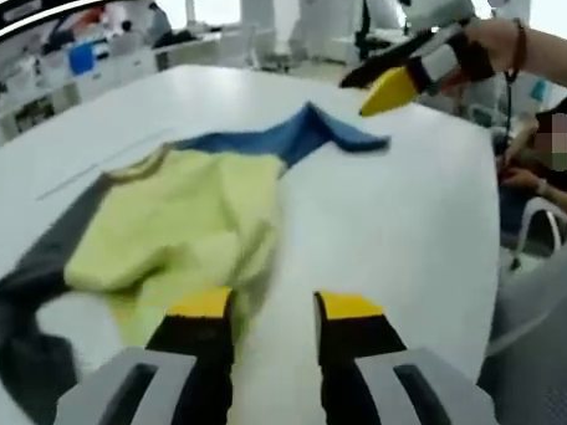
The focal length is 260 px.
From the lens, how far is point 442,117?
1.643 ft

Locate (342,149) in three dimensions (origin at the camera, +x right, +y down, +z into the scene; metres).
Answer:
(0.090, -0.093, 0.384)

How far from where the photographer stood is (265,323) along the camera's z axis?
187 mm

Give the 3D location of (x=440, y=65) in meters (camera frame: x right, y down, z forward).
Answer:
(0.122, -0.107, 0.152)

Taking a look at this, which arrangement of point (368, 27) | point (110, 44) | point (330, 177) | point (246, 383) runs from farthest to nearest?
point (110, 44)
point (368, 27)
point (330, 177)
point (246, 383)

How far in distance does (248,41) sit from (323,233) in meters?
2.637

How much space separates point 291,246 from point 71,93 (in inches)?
107.00

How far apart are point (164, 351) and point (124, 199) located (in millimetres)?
282

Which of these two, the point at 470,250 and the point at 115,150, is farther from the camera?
the point at 115,150

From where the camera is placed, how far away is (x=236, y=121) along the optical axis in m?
0.470

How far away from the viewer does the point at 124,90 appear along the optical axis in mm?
747

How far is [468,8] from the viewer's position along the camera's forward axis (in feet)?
0.448

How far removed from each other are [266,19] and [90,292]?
4489 mm

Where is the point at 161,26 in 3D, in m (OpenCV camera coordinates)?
(-2.055, -3.063, 3.269)

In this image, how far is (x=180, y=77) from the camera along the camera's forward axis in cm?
79.8

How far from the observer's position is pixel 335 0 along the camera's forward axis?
3.337m

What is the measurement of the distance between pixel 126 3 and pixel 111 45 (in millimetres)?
2877

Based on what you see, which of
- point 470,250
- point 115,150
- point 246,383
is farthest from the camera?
point 115,150

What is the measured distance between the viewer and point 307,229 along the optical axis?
0.859 ft

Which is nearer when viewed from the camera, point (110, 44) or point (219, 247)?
point (219, 247)

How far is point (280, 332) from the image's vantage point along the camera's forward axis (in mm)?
182

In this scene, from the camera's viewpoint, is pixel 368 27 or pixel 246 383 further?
pixel 368 27
